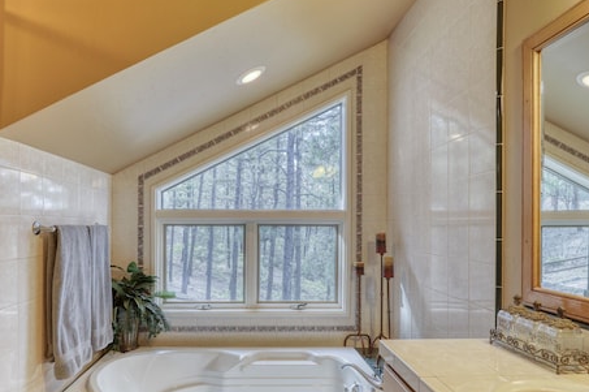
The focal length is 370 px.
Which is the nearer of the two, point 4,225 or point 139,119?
point 4,225

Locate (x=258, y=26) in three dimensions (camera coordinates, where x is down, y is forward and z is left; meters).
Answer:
(-0.75, 1.71, 0.17)

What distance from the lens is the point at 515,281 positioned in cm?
146

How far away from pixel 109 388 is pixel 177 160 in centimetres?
155

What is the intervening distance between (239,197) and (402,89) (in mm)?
1333

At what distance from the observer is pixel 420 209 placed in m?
2.25

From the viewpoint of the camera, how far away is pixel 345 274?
2.79 m

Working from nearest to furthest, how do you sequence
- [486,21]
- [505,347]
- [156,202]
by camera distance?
[505,347]
[486,21]
[156,202]

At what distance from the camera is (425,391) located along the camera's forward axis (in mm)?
994

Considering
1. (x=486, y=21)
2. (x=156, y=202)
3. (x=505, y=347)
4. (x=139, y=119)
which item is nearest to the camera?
(x=505, y=347)

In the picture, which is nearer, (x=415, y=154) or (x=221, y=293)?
(x=415, y=154)

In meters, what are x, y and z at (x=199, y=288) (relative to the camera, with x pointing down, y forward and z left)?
(0.70, 2.73, 0.72)

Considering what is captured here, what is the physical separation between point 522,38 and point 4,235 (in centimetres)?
217

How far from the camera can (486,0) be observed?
169 cm

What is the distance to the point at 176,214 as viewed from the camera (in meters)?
2.71

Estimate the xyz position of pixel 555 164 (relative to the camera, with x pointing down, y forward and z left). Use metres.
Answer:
(-0.10, 1.32, -0.85)

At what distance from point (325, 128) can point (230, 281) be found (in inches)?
54.0

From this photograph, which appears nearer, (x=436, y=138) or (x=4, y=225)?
(x=4, y=225)

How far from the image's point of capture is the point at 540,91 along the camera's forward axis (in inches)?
55.0

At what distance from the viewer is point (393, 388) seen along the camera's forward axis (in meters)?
1.23

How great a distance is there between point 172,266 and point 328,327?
1.25 meters

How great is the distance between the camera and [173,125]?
2.35m

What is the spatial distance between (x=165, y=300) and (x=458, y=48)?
238cm
